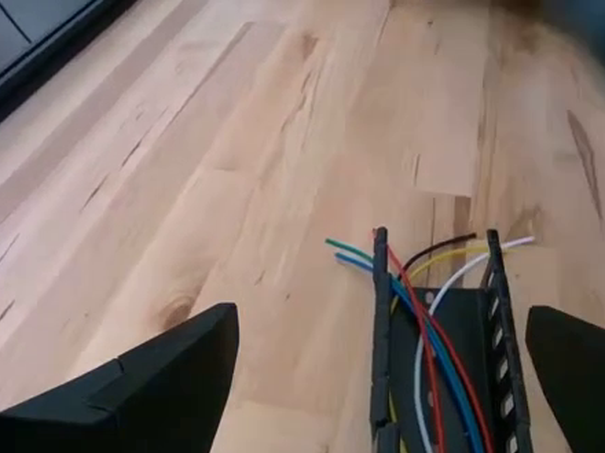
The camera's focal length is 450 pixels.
(1) How far sideways must you move the gripper to be aligned with the duct channel at pixel (457,398) in millimeters?
Solution: right 36 mm
(2) Would you say the end effector should go up or down, in its camera view, to point directly at the duct channel at pixel (457,398)?
Solution: down
(3) how far till the fingertips are even with the duct channel at pixel (457,398)
Use millimeters.
Solution: 61 mm
